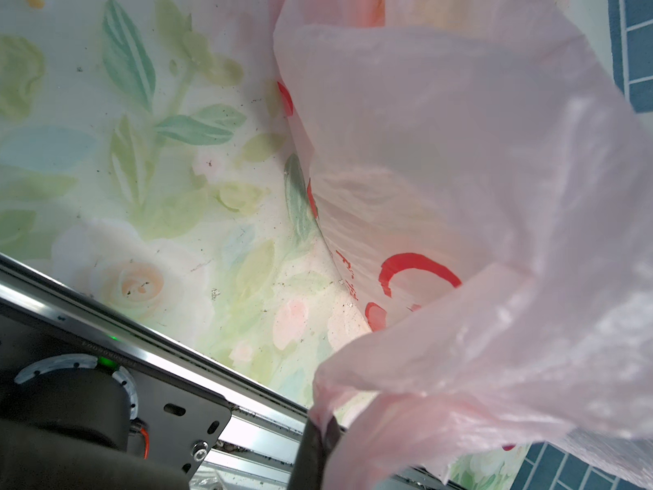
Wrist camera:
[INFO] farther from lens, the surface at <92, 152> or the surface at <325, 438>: The surface at <92, 152>.
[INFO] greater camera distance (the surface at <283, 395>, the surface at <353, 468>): The surface at <283, 395>.
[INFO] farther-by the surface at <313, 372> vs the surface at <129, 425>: 89 millimeters.
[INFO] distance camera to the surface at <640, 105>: 570 millimeters.
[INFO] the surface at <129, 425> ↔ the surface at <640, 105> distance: 912 millimeters.
